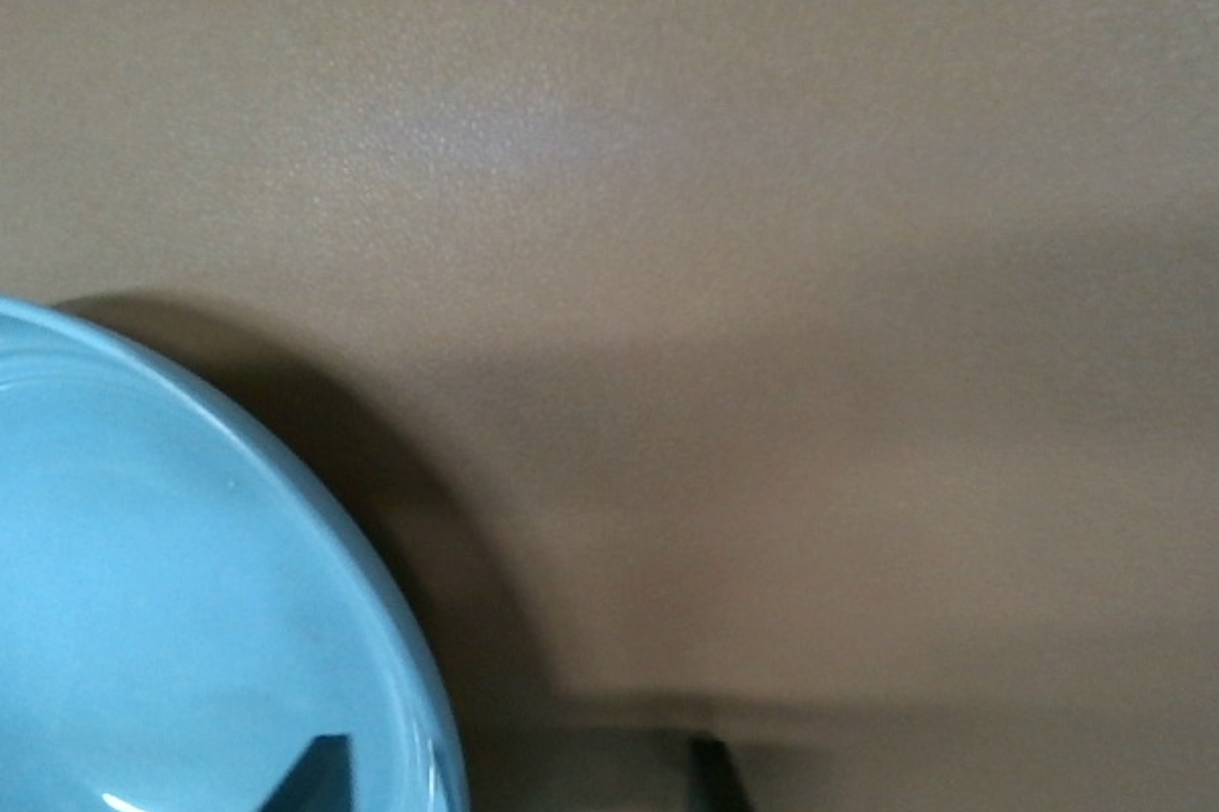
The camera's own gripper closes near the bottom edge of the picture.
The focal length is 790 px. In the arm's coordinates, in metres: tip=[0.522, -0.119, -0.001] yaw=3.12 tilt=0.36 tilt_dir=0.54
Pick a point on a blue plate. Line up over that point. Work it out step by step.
Blue plate: at (158, 608)
Spot straight below the gripper: (524, 774)
Error right in the picture ≈ -0.086 m
Error up in the picture ≈ 0.029 m
Picture right, in the arm's axes = (cos(yaw), sin(yaw)) = (cos(3.12), sin(3.12)) = (-1.000, 0.022)
Picture up, in the arm's axes = (-sin(yaw), cos(yaw)) = (-0.022, -1.000)
Move = error right · picture right + error up · picture up = -0.086 · (-1.000, 0.022) + 0.029 · (-0.022, -1.000) = (0.085, -0.031) m
Goal = tip + move = (0.522, -0.119) + (0.085, -0.031) = (0.607, -0.150) m
Length of the move = √(0.085² + (-0.031)²) = 0.090 m
Already lined up (within 0.02 m)? 0.090 ≥ 0.02, so no
